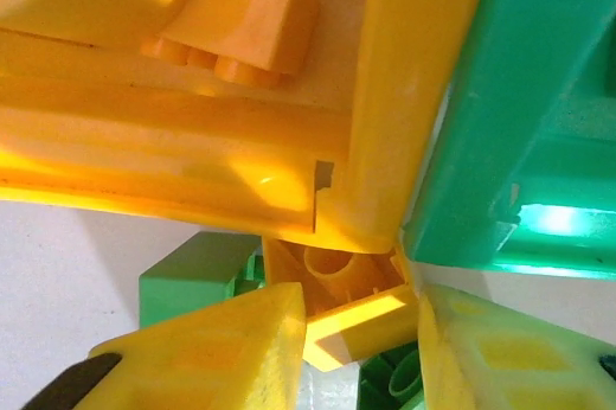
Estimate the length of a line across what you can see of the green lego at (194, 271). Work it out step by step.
Real size ≈ 2.6 cm
Endpoints: (140, 291), (256, 250)
Size in pixels = √((256 − 140)² + (291 − 250)²) = 123 px
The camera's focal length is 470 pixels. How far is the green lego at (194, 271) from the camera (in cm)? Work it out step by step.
Depth = focal length × real size ÷ size in pixels = 470 × 2.6 ÷ 123 = 9.9 cm
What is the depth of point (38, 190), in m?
0.09
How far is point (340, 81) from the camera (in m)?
0.10
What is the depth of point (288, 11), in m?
0.08
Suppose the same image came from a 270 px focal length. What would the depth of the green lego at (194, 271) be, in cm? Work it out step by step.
Depth = focal length × real size ÷ size in pixels = 270 × 2.6 ÷ 123 = 5.7 cm
